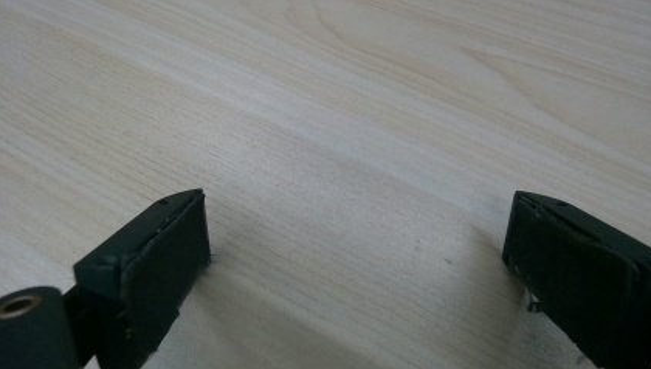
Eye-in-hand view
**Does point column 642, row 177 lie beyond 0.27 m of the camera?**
no

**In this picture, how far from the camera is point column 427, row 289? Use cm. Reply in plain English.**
In this image, the depth of point column 427, row 289 is roughly 9.7 cm.

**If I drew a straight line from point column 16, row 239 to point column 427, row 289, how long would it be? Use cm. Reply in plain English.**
Straight-line distance, point column 16, row 239 to point column 427, row 289: 12.6 cm.

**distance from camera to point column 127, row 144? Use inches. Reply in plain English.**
In camera coordinates, point column 127, row 144 has a depth of 4.7 in.

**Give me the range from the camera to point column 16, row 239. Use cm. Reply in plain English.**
Point column 16, row 239 lies at roughly 10.4 cm from the camera.

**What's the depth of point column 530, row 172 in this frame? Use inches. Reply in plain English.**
The estimated depth of point column 530, row 172 from the camera is 4.5 in.

